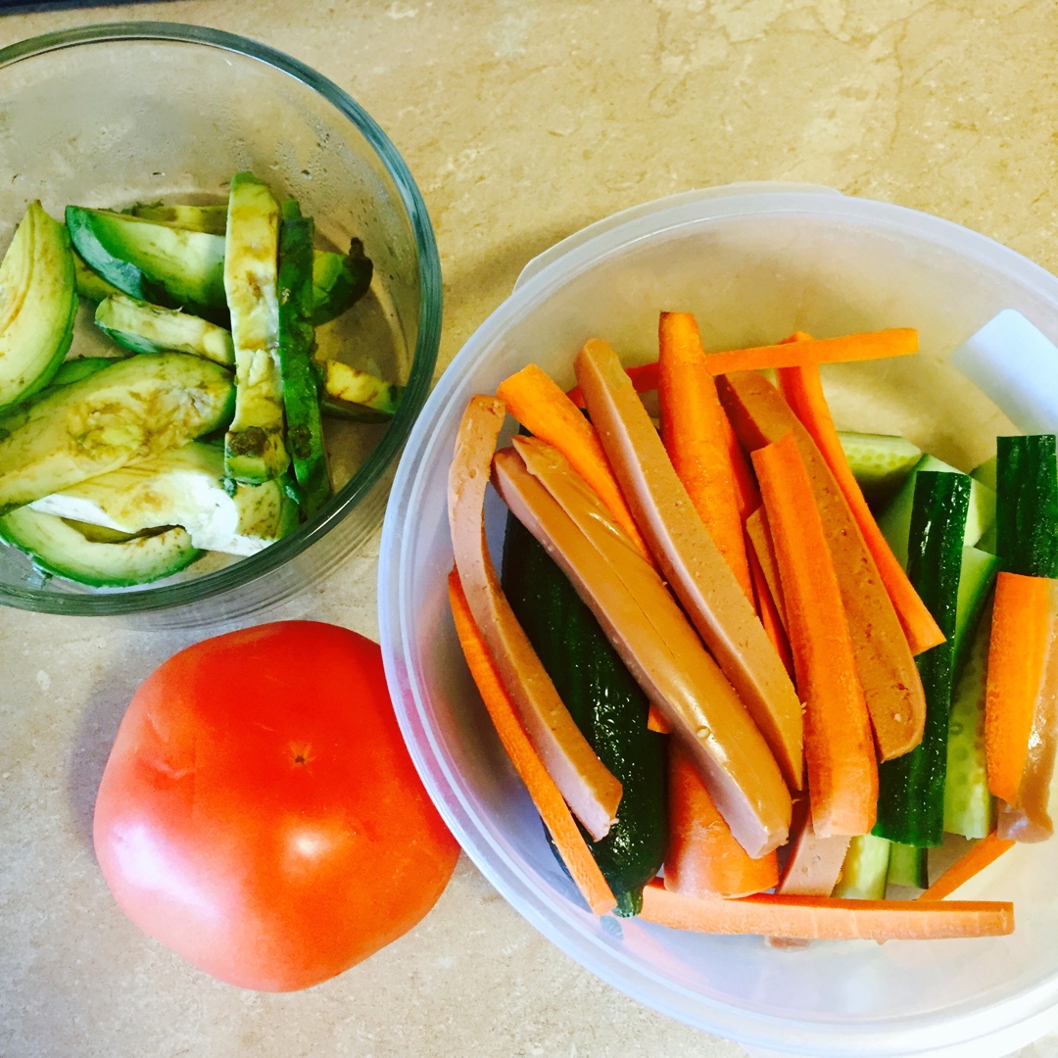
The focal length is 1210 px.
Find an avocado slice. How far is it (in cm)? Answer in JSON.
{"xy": [302, 359], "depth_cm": 29.9}
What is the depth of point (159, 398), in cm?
30.3
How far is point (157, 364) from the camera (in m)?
0.305
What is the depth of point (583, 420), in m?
0.296
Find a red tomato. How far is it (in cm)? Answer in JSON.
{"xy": [268, 808], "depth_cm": 29.0}
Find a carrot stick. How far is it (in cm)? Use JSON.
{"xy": [819, 649], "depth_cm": 27.7}
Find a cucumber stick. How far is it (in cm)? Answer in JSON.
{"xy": [595, 711], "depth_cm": 27.7}
